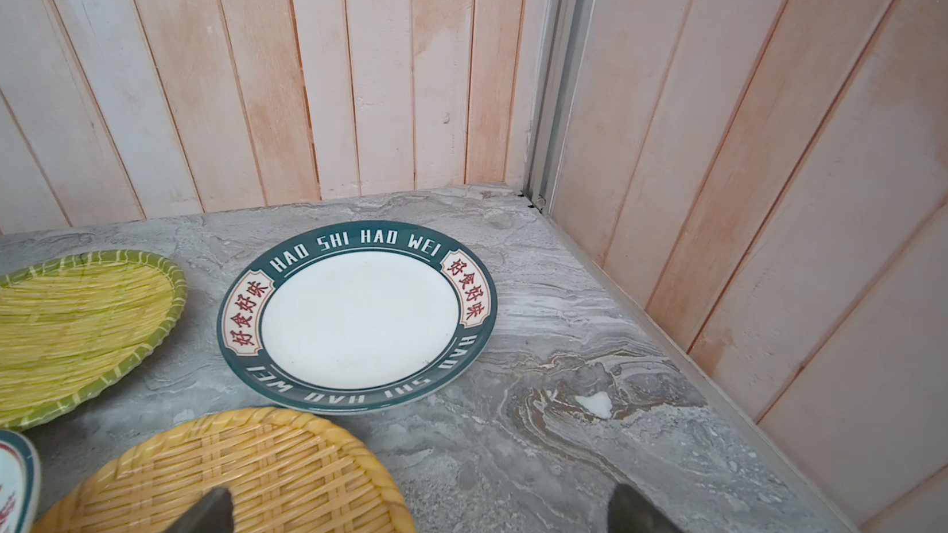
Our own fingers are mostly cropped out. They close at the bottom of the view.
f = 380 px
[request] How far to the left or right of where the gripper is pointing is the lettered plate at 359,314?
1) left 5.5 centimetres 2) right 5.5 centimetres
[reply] 1)
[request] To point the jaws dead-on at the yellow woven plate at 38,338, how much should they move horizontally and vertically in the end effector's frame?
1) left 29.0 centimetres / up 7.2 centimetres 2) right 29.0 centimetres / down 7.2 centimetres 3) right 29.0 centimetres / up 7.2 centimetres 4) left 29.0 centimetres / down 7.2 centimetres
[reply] 4)
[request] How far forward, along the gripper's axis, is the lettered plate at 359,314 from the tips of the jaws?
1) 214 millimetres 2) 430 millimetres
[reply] 1)
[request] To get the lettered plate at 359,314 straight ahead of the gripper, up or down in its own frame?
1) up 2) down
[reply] 2)
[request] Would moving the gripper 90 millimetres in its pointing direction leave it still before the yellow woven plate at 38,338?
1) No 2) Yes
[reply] 2)
